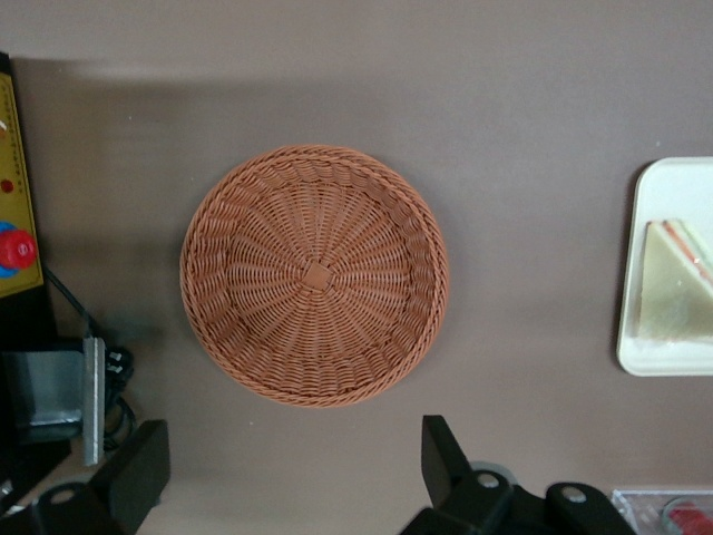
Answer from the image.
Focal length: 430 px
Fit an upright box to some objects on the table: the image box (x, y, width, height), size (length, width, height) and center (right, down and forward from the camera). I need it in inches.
brown wicker basket: [180, 145, 268, 262], [11.2, 11.1, 2.4], [-1.8, 0.5, 19.7] in

